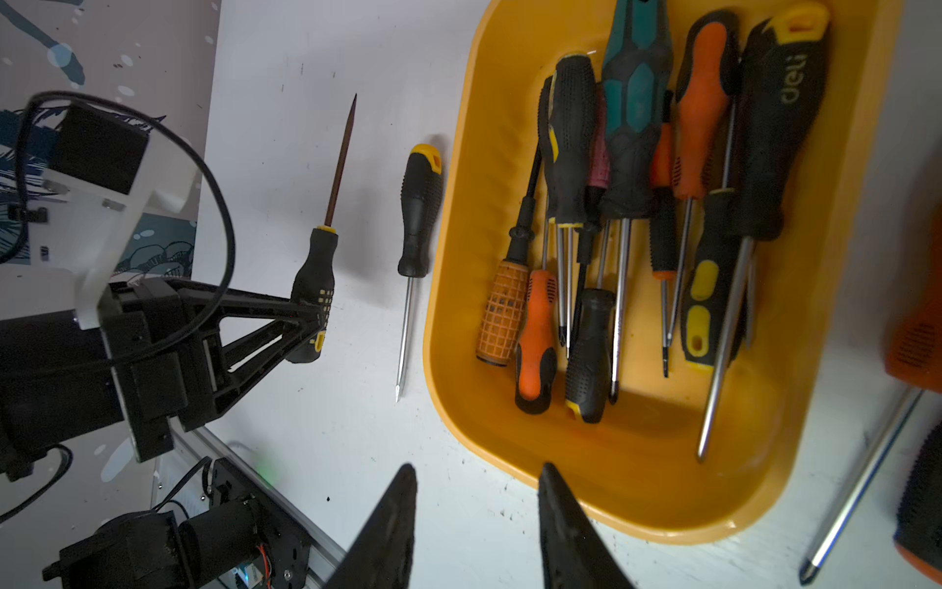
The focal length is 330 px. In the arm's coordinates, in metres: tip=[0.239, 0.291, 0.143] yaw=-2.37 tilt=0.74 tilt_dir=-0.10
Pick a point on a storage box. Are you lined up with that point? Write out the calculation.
Storage box: at (461, 203)
Spot straight below the gripper: (567, 404)
Error right in the image: about -0.052 m
Error up in the image: about 0.106 m
Image right, in the arm's axes = (cos(yaw), sin(yaw)) = (cos(-2.37), sin(-2.37)) = (-0.717, -0.697)
Image up, in the arm's axes = (-sin(yaw), cos(yaw)) = (0.697, -0.717)
Move = error right * image right + error up * image up = -0.052 * (-0.717, -0.697) + 0.106 * (0.697, -0.717) = (0.111, -0.040) m
Goal = tip + move = (0.239, 0.291) + (0.111, -0.040) = (0.350, 0.251) m
Length of the move = sqrt(0.111^2 + (-0.040)^2) = 0.118 m
Lined up (within 0.02 m)? 0.118 >= 0.02, so no
